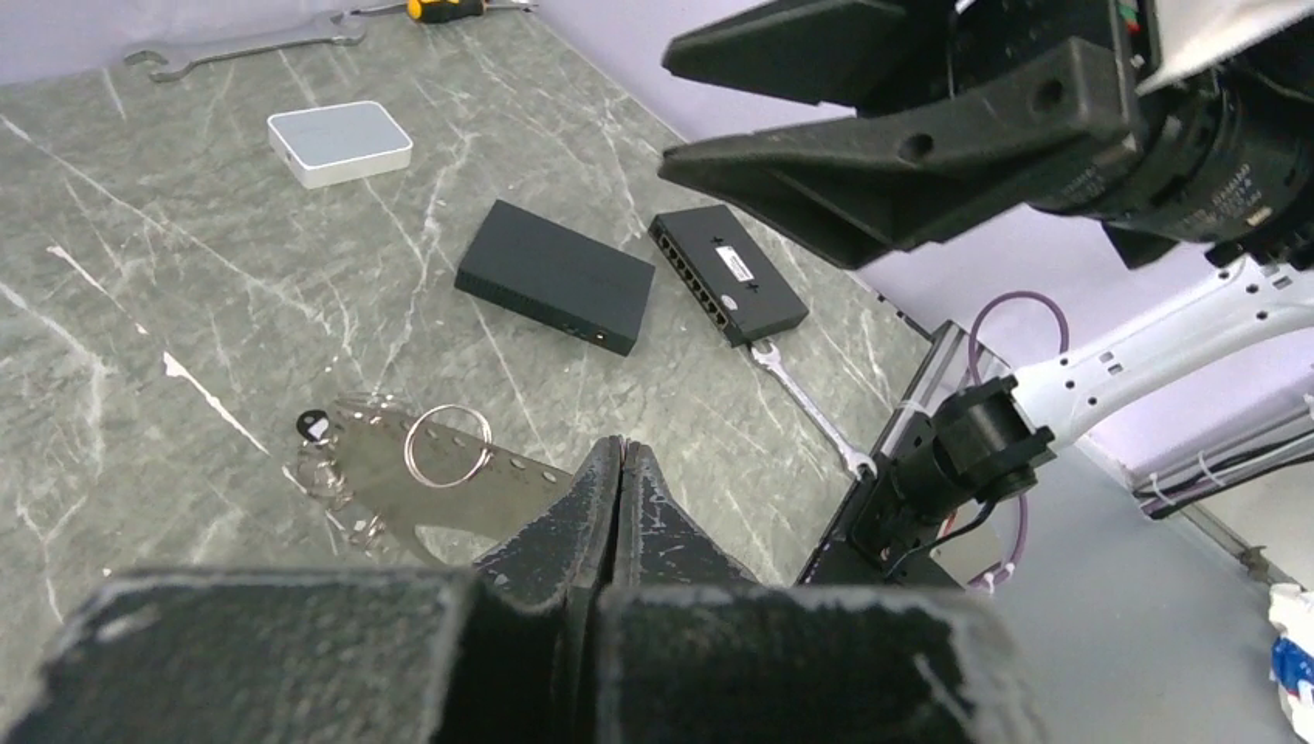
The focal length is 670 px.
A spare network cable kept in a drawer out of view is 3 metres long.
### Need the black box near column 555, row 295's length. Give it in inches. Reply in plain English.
Probably 6.3in.

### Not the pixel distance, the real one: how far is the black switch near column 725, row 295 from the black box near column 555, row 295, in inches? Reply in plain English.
The distance is about 7.0in.

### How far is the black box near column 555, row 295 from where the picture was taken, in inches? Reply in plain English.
The black box near column 555, row 295 sits about 22.3in away.

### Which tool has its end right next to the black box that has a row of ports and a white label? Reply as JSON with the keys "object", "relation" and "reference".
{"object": "wrench", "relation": "next to", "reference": "black box with a row of ports and a white label"}

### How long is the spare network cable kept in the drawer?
The spare network cable is 3 metres long.

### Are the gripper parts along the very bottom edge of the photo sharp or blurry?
The gripper parts along the very bottom edge are blurry.

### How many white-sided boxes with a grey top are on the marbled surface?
There is one white-sided box with a grey top.

